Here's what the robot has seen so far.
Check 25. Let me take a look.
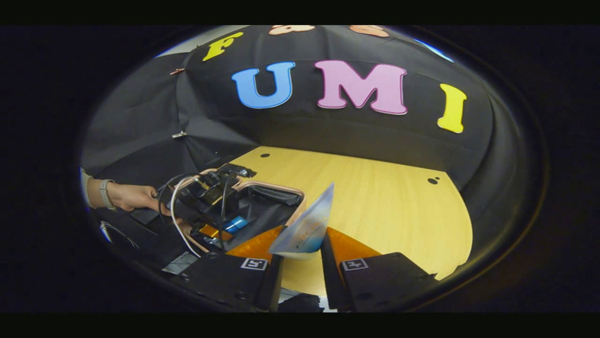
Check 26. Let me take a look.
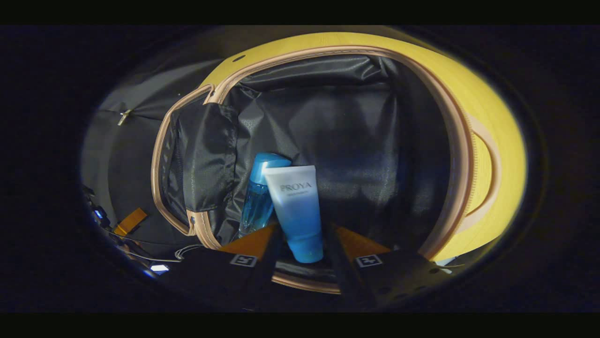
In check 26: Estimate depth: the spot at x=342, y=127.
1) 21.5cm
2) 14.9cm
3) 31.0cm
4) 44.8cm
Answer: 2)
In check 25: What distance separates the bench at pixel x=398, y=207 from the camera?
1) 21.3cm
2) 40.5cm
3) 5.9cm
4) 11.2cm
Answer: 2)
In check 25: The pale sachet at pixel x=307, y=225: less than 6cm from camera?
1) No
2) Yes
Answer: 1)
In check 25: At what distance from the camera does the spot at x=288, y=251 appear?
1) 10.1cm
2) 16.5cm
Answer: 1)
